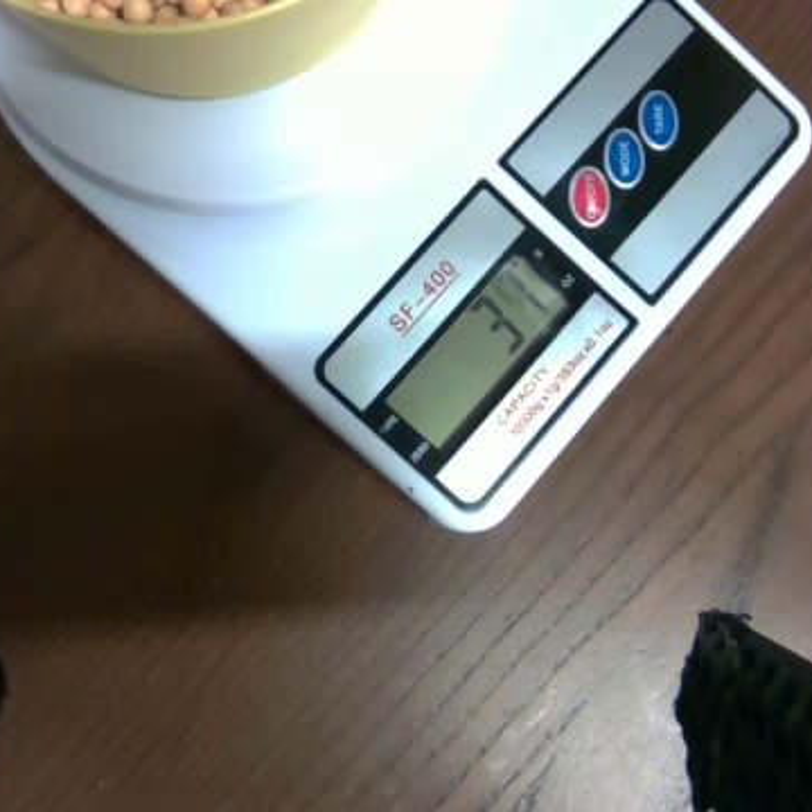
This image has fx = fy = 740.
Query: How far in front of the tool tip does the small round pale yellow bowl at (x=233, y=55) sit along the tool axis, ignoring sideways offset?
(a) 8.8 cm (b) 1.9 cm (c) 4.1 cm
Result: (a)
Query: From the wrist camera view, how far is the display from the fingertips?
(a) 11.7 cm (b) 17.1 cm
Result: (a)
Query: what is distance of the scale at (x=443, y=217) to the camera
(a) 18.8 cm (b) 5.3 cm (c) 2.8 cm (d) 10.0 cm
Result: (a)
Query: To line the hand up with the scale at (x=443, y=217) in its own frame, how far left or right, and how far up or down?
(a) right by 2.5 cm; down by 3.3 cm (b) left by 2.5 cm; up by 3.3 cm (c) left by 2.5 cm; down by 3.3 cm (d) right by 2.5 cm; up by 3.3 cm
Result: (d)
